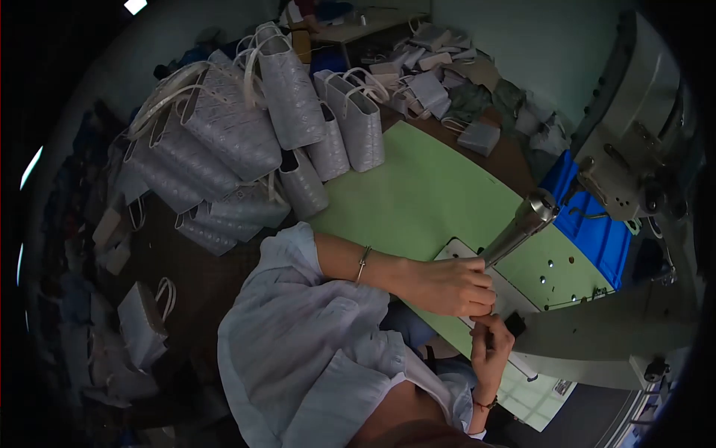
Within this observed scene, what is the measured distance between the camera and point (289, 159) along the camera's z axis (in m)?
0.531

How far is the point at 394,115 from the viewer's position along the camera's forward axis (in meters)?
0.922

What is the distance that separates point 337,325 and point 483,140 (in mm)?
1782

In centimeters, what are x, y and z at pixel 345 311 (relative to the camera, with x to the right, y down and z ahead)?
(-2.3, 11.1, 27.5)

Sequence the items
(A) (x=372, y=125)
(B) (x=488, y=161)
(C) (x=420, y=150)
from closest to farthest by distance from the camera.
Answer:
1. (A) (x=372, y=125)
2. (C) (x=420, y=150)
3. (B) (x=488, y=161)

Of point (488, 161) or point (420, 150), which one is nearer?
point (420, 150)

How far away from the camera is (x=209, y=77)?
34.6 centimetres

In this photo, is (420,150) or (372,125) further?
(420,150)

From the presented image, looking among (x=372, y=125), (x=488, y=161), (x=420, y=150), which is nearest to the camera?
(x=372, y=125)

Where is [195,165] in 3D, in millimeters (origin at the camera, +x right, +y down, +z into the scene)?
(-360, -124, 384)

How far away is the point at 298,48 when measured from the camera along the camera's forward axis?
1658 millimetres

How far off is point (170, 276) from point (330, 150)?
1.547 metres

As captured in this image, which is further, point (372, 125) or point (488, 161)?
point (488, 161)

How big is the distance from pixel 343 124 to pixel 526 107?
2030 mm

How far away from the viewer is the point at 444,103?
5.725 ft

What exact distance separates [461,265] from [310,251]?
21.8cm

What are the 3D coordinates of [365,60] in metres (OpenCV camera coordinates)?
(0.017, -1.769, 2.040)

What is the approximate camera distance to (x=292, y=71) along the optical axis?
327 millimetres

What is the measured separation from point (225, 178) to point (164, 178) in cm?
16.6

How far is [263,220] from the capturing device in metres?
0.698

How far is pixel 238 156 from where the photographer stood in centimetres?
41.4

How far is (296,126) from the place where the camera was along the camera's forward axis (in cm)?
46.3

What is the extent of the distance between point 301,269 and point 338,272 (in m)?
0.053
